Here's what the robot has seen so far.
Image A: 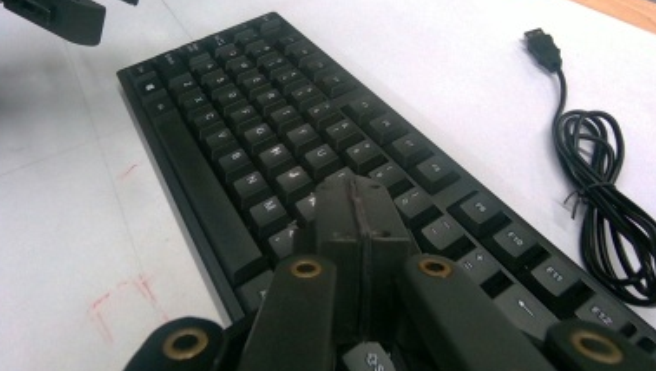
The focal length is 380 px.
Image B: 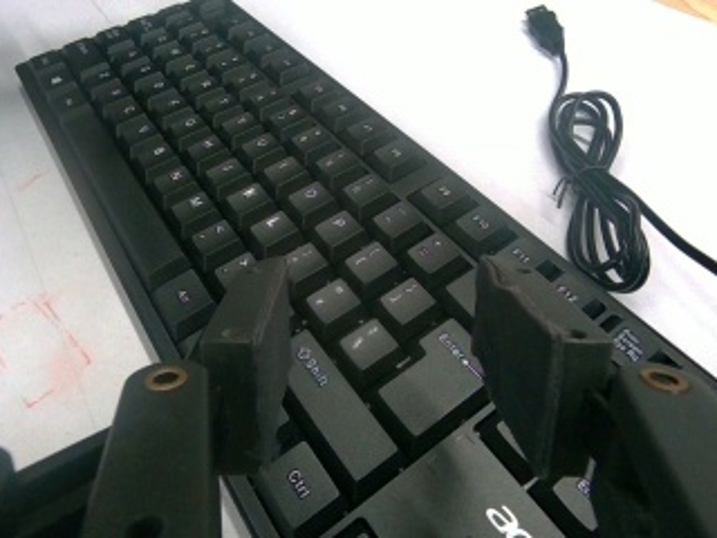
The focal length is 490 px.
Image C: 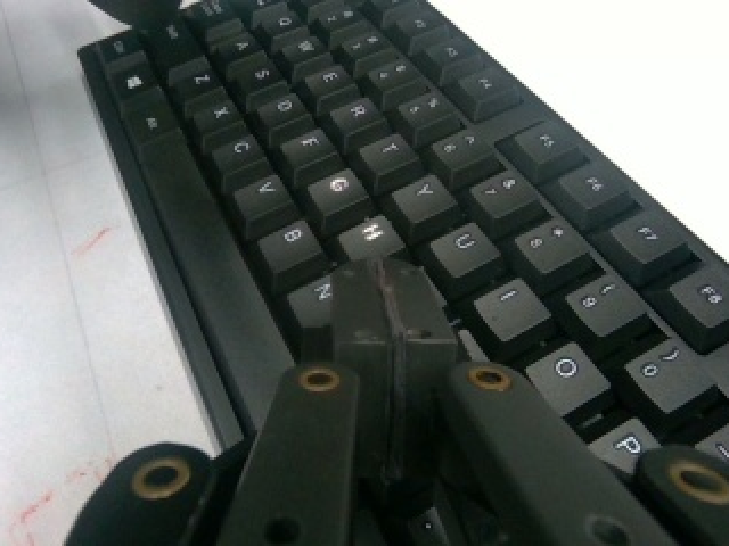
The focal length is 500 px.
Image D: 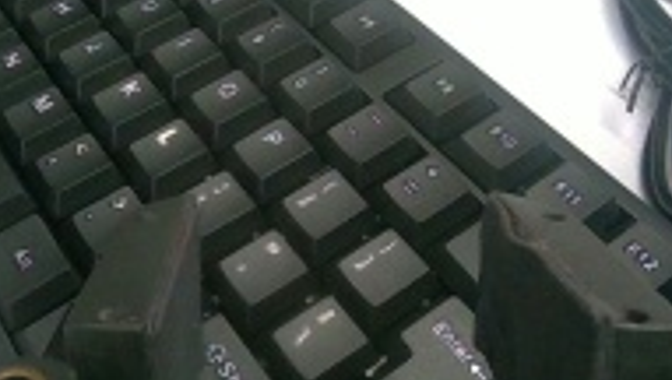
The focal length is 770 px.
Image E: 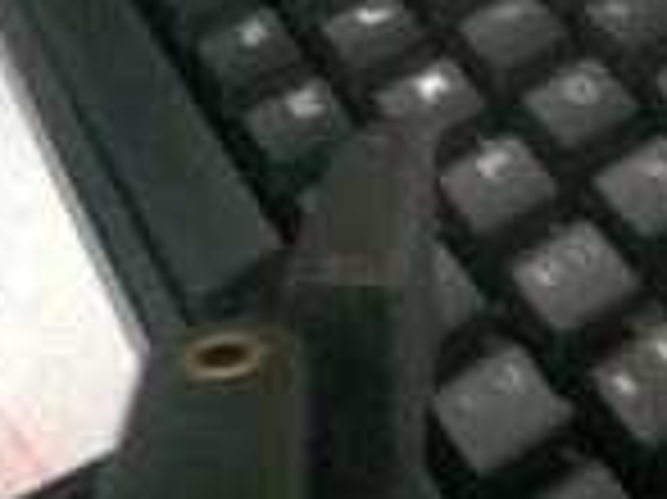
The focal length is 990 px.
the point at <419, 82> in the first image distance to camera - 263 mm
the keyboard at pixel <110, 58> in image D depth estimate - 186 mm
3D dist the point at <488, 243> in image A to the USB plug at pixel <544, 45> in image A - 190 mm
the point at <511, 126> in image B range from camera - 244 mm
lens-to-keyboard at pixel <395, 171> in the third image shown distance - 141 mm
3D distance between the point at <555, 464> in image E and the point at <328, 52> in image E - 79 mm
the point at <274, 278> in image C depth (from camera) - 126 mm
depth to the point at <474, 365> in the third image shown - 74 mm
